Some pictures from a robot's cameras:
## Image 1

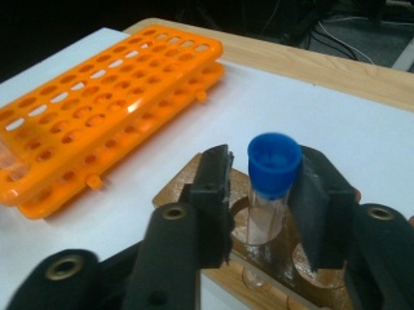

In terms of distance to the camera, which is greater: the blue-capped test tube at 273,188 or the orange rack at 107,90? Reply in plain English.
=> The orange rack lies farther out.
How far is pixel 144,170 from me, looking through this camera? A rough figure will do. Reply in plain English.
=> 26 centimetres.
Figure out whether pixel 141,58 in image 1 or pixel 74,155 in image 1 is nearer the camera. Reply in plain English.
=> Pixel 74,155 in image 1 sits closer.
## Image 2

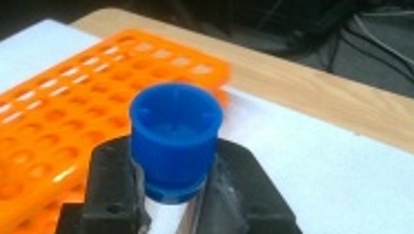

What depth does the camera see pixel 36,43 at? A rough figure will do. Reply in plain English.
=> That's 54 centimetres.
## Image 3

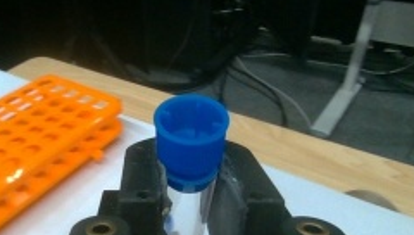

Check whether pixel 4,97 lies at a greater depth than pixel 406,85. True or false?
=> False.
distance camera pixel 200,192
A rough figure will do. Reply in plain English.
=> Pixel 200,192 sits about 9 centimetres away.
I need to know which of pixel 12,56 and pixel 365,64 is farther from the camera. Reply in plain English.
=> Probably pixel 365,64.
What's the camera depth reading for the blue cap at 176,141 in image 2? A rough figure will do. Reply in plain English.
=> It's 8 centimetres away.
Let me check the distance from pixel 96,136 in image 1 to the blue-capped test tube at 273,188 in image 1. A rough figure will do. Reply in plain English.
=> Roughly 20 centimetres.
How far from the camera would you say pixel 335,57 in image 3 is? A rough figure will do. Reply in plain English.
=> It's roughly 204 centimetres from the lens.
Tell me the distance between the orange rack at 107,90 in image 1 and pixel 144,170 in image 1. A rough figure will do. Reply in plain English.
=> My estimate is 8 centimetres.
